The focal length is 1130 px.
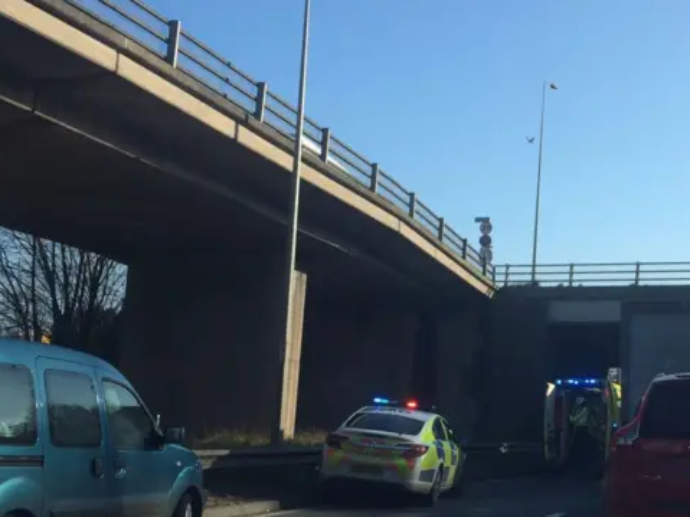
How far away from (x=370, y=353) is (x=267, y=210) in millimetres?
16619

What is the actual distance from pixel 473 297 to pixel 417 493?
2656 centimetres

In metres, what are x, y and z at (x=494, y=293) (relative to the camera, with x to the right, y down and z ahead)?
(5.83, 1.35, 43.64)

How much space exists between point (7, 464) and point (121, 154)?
15.3 m

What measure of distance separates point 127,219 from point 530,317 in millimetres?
18554

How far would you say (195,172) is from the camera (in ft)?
80.6

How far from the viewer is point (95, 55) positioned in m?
18.4

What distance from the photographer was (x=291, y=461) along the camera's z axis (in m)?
18.7

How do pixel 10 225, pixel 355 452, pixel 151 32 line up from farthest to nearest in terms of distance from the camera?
pixel 10 225 > pixel 151 32 > pixel 355 452

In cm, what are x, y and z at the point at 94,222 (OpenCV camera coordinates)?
(-681, -98, 3080)

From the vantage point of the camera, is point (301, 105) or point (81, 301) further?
point (81, 301)

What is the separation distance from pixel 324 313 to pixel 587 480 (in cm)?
1706

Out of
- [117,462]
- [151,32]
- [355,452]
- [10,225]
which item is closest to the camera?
[117,462]

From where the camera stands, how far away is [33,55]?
18105 mm

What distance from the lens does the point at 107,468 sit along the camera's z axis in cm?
894

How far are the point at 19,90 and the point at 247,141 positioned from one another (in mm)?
5583

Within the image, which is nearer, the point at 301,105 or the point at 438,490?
the point at 438,490

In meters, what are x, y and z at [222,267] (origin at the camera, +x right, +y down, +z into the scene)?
(-3.59, 0.25, 33.14)

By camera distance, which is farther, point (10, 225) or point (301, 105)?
point (10, 225)

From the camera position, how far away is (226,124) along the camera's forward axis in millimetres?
22601

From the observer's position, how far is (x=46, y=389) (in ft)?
26.8

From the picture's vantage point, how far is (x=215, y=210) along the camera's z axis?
27.9 m

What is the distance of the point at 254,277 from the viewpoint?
106 feet
